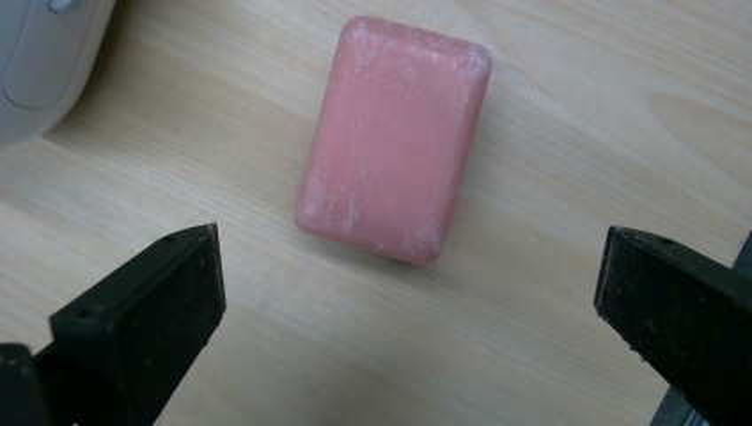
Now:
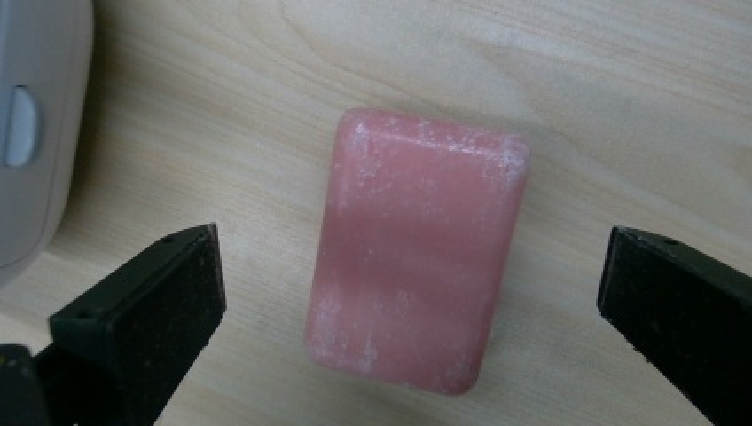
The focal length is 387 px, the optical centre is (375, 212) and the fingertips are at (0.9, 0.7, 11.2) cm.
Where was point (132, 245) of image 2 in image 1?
[140, 141]
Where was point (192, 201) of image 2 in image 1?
[202, 105]
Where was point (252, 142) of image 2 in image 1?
[262, 57]
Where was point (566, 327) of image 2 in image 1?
[516, 232]
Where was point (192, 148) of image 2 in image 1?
[208, 58]
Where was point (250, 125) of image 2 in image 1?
[262, 42]
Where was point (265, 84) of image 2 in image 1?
[276, 9]
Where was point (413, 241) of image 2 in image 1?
[396, 118]
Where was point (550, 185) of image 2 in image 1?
[508, 110]
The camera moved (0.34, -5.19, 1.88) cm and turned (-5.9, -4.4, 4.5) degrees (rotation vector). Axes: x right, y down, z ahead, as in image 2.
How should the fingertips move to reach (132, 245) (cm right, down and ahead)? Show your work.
Match in image 1: (140, 141)
Lens distortion: small
Corrected for the turn = (140, 141) rotated by (5.9, 4.4, -4.5) degrees = (168, 120)
Shift in y = 120 - 245 = -125 px
Pixels from centre = 120 - 212 = -92 px
Depth = (focal length * move down - pixels from centre * move ahead) / shift = (387 * (-5.19) - (-92) * 1.88) / (-125) = (-2008.53 - (-172.96)) / (-125) = -1835.57 / (-125) = 14.7 cm
Right of the camera = (x - centre x) * depth / focal length = (132 - 375) * 14.7 / 387 = -9.2 cm
Down from the camera = (y - centre y) * depth / focal length = (245 - 212) * 14.7 / 387 = 1.3 cm
From the fingertips = (right, down, depth) - fingertips = (-9.2, 1.3, 14.7) - (0.9, 0.7, 11.2) = (-10.1, 0.6, 3.5) cm
If I closed now, would that point be between the fingertips? no
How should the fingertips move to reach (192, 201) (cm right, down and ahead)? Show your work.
Match in image 1: (202, 105)
Lens distortion: small
Corrected for the turn = (202, 105) rotated by (5.9, 4.4, -4.5) degrees = (222, 78)
Shift in y = 78 - 201 = -123 px
Pixels from centre = 78 - 212 = -134 px
Depth = (focal length * move down - pixels from centre * move ahead) / shift = (387 * (-5.19) - (-134) * 1.88) / (-123) = (-2008.53 - (-251.92)) / (-123) = -1756.61 / (-123) = 14.3 cm
Right of the camera = (x - centre x) * depth / focal length = (192 - 375) * 14.3 / 387 = -6.8 cm
Down from the camera = (y - centre y) * depth / focal length = (201 - 212) * 14.3 / 387 = -0.4 cm
From the fingertips = (right, down, depth) - fingertips = (-6.8, -0.4, 14.3) - (0.9, 0.7, 11.2) = (-7.7, -1.1, 3.1) cm
If I closed now, would that point be between the fingertips? no
